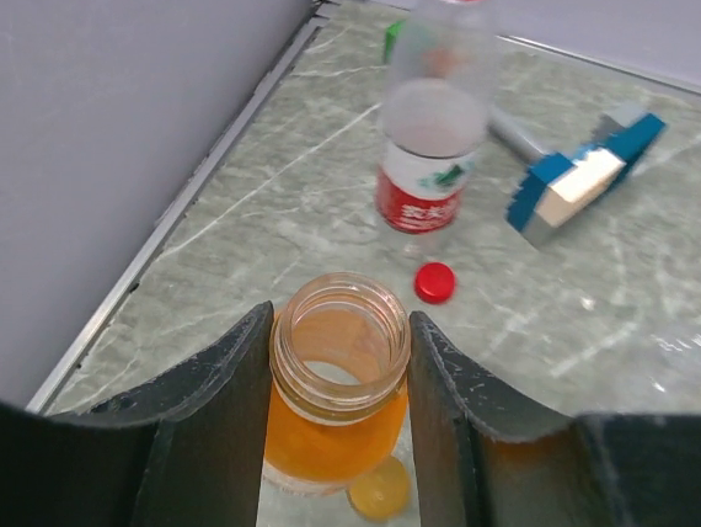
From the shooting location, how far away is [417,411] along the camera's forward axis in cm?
11.5

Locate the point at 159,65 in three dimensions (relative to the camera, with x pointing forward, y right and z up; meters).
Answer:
(0.363, -0.144, 0.148)

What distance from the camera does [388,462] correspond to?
301 millimetres

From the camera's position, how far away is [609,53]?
19.76 inches

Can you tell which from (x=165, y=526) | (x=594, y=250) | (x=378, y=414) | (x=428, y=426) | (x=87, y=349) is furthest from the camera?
(x=594, y=250)

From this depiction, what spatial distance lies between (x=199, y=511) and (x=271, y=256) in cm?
31.1

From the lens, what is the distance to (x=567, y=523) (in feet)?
0.131

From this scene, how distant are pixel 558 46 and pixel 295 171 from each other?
33.3cm

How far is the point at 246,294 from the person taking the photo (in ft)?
1.203

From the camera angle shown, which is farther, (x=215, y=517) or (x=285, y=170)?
(x=285, y=170)

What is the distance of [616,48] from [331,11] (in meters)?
0.312

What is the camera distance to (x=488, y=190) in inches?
16.43

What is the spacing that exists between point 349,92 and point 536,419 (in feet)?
1.466

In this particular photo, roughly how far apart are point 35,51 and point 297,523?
0.311m

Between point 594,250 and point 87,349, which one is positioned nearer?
point 87,349

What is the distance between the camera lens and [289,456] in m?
0.140

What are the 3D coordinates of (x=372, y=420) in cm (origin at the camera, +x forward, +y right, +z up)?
(13.7, 0.6, -4.5)

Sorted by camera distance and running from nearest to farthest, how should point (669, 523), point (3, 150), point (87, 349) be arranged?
point (669, 523) < point (3, 150) < point (87, 349)

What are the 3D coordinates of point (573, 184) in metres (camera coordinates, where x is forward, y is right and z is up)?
(0.341, 0.161, 0.057)

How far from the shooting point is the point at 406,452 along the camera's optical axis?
1.029 ft

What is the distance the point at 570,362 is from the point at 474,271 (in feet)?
0.317

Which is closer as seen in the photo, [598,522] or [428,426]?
[598,522]

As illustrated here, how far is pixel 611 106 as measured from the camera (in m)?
0.471
